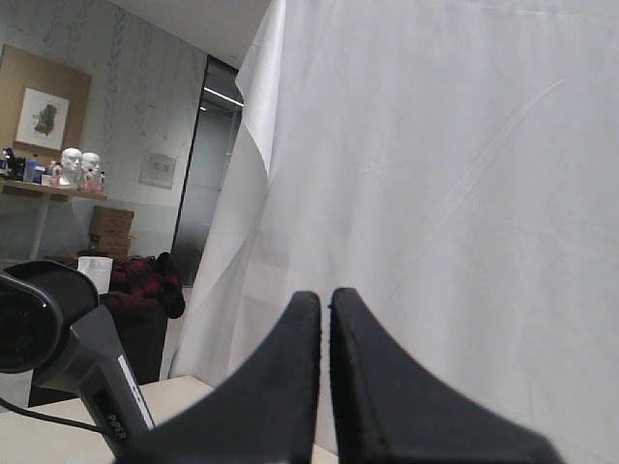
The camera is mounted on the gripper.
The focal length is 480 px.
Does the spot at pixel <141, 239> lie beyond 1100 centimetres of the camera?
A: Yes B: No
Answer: B
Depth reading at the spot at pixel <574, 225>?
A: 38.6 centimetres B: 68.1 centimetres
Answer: B
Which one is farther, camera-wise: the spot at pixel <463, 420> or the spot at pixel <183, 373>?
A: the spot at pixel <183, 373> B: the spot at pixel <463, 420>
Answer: A
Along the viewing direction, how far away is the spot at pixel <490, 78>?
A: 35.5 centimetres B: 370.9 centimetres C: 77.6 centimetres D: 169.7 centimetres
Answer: C
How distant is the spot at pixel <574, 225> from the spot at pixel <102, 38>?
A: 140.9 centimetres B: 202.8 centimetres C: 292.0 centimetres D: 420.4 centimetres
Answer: D
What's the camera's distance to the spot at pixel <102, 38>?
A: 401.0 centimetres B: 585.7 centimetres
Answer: A
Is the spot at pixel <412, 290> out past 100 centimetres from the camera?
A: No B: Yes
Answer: A
